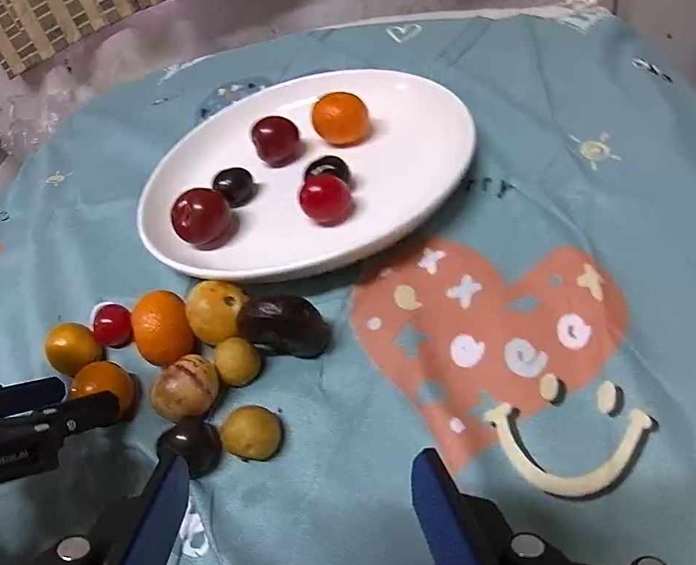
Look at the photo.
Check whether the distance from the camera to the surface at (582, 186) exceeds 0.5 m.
No.

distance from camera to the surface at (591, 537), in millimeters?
144 mm.

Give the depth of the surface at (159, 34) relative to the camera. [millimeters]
1027 mm.

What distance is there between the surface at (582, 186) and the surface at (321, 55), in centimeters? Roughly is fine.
36 cm.

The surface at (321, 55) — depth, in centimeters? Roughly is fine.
49 cm.

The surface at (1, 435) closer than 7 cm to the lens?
No.

